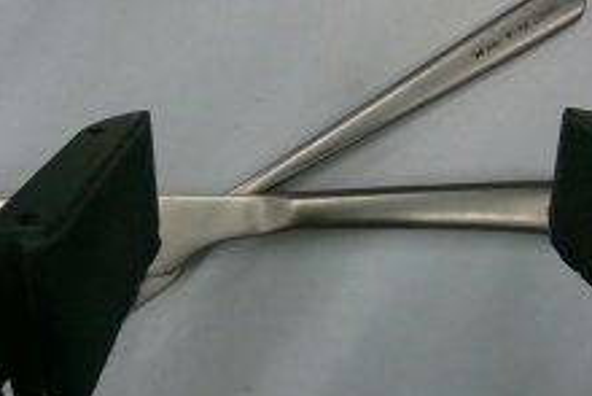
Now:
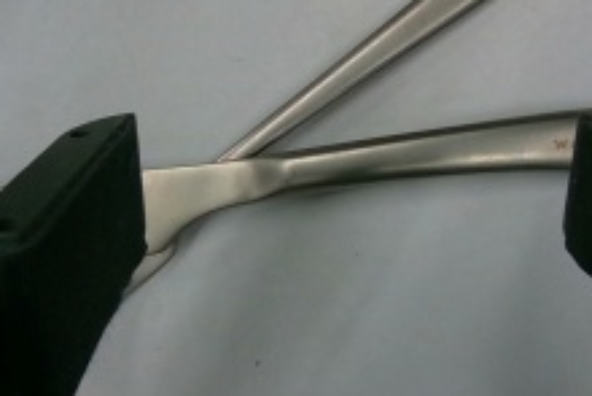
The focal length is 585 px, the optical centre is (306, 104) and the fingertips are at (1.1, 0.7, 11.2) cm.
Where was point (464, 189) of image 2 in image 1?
[458, 244]
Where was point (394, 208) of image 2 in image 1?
[391, 255]
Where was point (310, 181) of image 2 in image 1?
[316, 222]
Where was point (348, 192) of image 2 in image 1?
[350, 236]
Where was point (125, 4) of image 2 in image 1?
[157, 35]
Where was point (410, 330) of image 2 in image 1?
[394, 370]
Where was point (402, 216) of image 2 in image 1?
[398, 263]
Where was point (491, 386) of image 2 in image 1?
out of view
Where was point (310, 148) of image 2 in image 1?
[318, 191]
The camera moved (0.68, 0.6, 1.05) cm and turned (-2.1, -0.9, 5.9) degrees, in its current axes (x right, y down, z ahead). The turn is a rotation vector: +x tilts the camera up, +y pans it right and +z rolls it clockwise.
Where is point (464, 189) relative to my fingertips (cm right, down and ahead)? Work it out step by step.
In image 1: (458, 244)
Lens distortion: small
With the camera's turn undone = (458, 244) rotated by (2.1, 0.9, -5.9) degrees = (479, 205)
Parallax in y = 205 - 189 = 16 px
Pixels from centre = 205 - 104 = 101 px
Depth = (focal length × move down - pixels from centre × move ahead) / parallax = (585 × 0.6 - 101 × 1.05) / 16 = (351 - 106.05) / 16 = 244.95 / 16 = 15.3 cm
Right of the camera = (x - centre x) × depth / focal length = (464 - 306) × 15.3 / 585 = 4.1 cm
Down from the camera = (y - centre y) × depth / focal length = (189 - 104) × 15.3 / 585 = 2.2 cm
From the fingertips = (right, down, depth) - fingertips = (4.1, 2.2, 15.3) - (1.1, 0.7, 11.2) = (3.0, 1.5, 4.1) cm
Would closing now pinch that exact spot? no
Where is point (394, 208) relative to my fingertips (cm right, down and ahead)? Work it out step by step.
In image 1: (391, 255)
Lens distortion: small
With the camera's turn undone = (391, 255) rotated by (2.1, 0.9, -5.9) degrees = (414, 223)
Parallax in x = 414 - 394 = 20 px
Pixels from centre = 414 - 306 = 108 px
Depth = (focal length × move right - pixels from centre × move ahead) / parallax = (585 × 0.68 - 108 × 1.05) / 20 = (397.8 - 113.4) / 20 = 284.4 / 20 = 14.2 cm
Right of the camera = (x - centre x) × depth / focal length = (394 - 306) × 14.2 / 585 = 2.1 cm
Down from the camera = (y - centre y) × depth / focal length = (208 - 104) × 14.2 / 585 = 2.5 cm
From the fingertips = (right, down, depth) - fingertips = (2.1, 2.5, 14.2) - (1.1, 0.7, 11.2) = (1.0, 1.8, 3.0) cm
Would closing now pinch that exact spot? no
